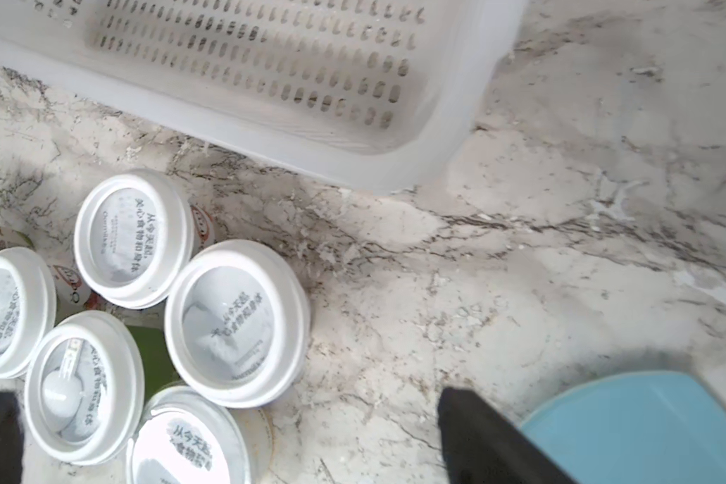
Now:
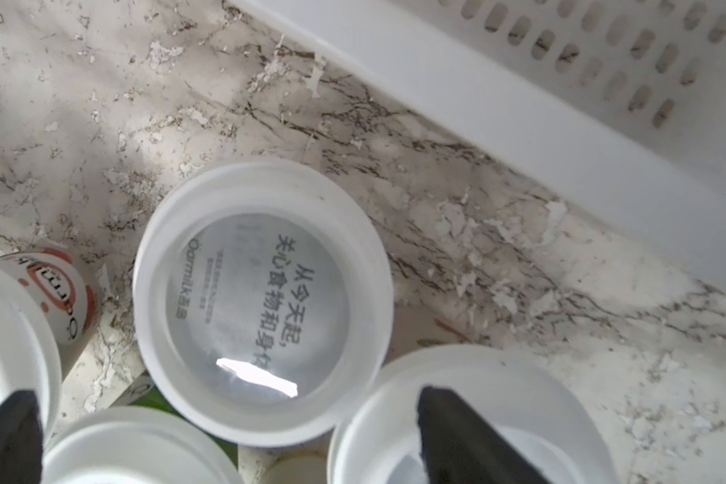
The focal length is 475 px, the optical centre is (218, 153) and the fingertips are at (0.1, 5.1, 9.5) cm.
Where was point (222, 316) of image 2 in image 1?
[119, 248]
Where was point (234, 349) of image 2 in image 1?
[123, 263]
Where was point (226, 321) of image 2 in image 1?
[120, 251]
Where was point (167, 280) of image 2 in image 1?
[91, 231]
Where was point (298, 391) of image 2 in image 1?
[149, 278]
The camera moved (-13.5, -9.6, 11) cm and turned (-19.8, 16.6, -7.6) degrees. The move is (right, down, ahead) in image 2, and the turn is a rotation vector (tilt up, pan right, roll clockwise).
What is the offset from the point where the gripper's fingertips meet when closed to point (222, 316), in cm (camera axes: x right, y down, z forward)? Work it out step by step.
Match in image 1: (119, 248)
Lens distortion: small
Without the rotation = (119, 248) rotated by (19.8, -16.6, 7.6) degrees = (-41, 57)
Shift in x = -41 − 222 = -263 px
Pixels from centre = -41 − 218 = -259 px
Depth = (focal length × move right − pixels from centre × move ahead) ÷ shift = (475 × (-13.5) − (-259) × 11) ÷ (-263) = (-6412.5 − (-2849)) ÷ (-263) = -3563.5 ÷ (-263) = 13.5 cm
Right of the camera ≈ 0.1 cm
Down from the camera ≈ 4.3 cm
From the fingertips = (right, down, depth) − fingertips = (0.1, 4.3, 13.5) − (0.1, 5.1, 9.5) = (0.0, -0.8, 4.0) cm
Between the fingers? no
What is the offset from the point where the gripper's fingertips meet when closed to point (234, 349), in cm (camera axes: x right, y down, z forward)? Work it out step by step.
Match in image 1: (123, 263)
Lens distortion: small
Without the rotation = (123, 263) rotated by (19.8, -16.6, 7.6) degrees = (-36, 74)
Shift in y = 74 − 349 = -275 px
Pixels from centre = 74 − 153 = -79 px
Depth = (focal length × move down − pixels from centre × move ahead) ÷ shift = (475 × (-9.6) − (-79) × 11) ÷ (-275) = (-4560 − (-869)) ÷ (-275) = -3691 ÷ (-275) = 13.4 cm
Right of the camera ≈ 0.4 cm
Down from the camera ≈ 5.2 cm
From the fingertips = (right, down, depth) − fingertips = (0.4, 5.2, 13.4) − (0.1, 5.1, 9.5) = (0.3, 0.1, 3.9) cm
Between the fingers? no
